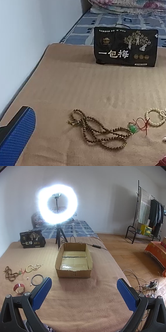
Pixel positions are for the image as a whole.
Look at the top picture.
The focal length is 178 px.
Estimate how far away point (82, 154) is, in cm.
35.2
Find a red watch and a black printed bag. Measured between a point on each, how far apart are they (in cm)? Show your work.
Red watch: at (163, 165), depth ≈ 27.7 cm
Black printed bag: at (125, 51), depth ≈ 65.5 cm
Gap in the image plane ≈ 22.9 cm
Depth gap = 65.5 - 27.7 = 37.8 cm
Distance = sqrt(gap in the image plane^2 + depth gap^2) = sqrt(22.9^2 + 37.8^2) = 44.2 cm
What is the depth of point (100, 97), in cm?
52.5
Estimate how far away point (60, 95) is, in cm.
52.7
